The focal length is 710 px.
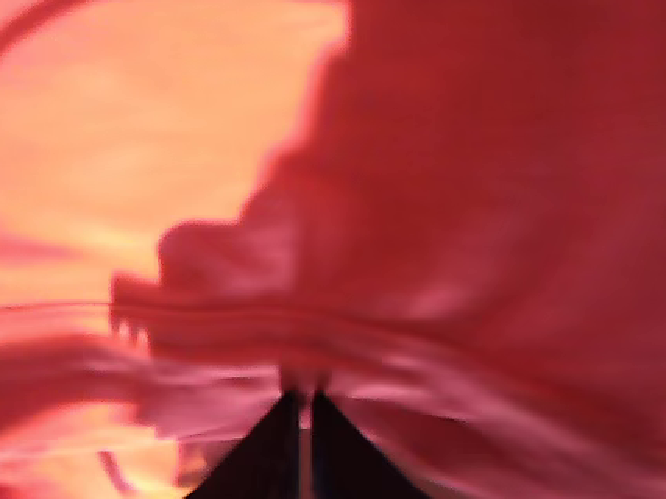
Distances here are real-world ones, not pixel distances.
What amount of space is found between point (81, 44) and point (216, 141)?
0.030 meters

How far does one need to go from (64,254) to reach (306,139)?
5.8cm

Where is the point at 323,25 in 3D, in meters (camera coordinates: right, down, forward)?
(-0.002, -0.036, 0.115)

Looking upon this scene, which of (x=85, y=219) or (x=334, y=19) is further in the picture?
(x=85, y=219)

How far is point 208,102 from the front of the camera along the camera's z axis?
0.415ft

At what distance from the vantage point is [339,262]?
128 millimetres

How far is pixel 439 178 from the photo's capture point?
0.397ft

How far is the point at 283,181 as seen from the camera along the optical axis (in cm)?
12.6

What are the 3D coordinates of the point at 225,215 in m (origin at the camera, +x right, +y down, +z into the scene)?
(-0.020, -0.006, 0.130)

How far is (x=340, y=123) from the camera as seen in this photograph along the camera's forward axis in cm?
12.1

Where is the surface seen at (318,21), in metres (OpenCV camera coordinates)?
(-0.002, -0.037, 0.115)

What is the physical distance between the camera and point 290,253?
5.09 inches

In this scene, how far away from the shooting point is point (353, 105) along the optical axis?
4.71 inches

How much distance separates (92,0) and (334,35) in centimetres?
4.4

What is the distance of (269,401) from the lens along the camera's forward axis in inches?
5.44

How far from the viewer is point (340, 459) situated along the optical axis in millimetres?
103

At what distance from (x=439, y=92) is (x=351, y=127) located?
0.61 inches

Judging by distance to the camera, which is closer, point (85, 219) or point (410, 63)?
point (410, 63)

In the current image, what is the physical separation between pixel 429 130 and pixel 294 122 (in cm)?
2.3
